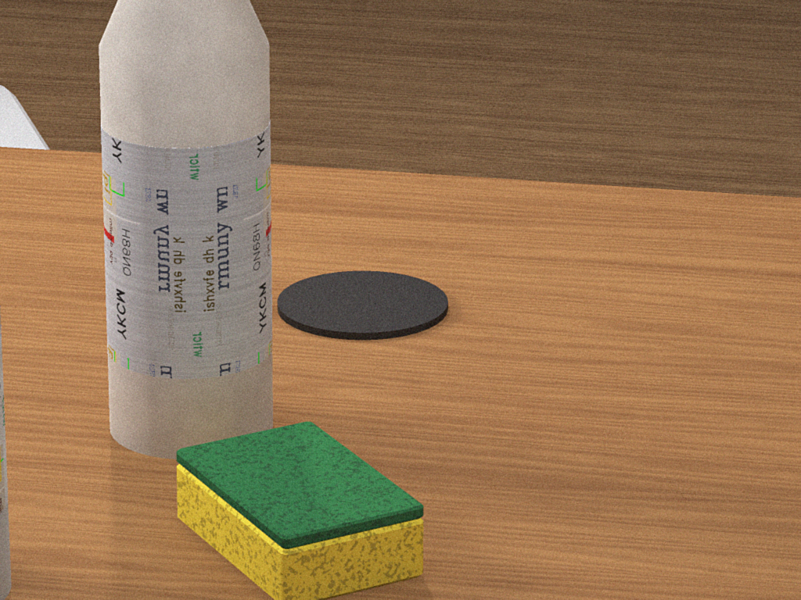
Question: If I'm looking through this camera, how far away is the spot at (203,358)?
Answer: Approximately 1.56 m.

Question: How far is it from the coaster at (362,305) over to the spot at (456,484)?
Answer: Approximately 0.22 m.

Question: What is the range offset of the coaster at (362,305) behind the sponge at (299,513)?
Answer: Approximately 0.30 m.

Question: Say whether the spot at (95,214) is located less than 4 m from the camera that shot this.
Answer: Yep.

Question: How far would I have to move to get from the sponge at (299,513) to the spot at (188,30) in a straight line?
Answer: Approximately 0.22 m.

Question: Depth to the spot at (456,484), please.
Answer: Approximately 1.55 m.

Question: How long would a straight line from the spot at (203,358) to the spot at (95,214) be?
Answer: Approximately 0.34 m.

